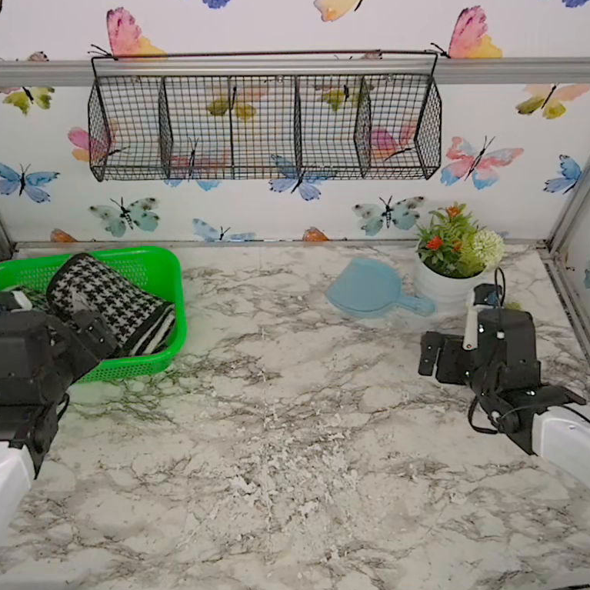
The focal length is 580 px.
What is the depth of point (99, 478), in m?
0.910
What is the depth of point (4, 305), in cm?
71.2
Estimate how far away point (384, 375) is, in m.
1.029
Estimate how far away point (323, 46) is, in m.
0.934
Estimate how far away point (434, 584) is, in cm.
81.4
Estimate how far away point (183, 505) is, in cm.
88.1
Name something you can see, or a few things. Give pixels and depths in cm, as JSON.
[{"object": "flower plant in white pot", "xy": [454, 255], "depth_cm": 100.8}]
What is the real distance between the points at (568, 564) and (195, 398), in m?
0.616
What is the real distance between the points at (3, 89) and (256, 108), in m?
0.439
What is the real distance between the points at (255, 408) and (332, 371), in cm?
15.6
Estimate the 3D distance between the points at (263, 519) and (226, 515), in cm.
5.6
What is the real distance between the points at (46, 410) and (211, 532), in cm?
37.4
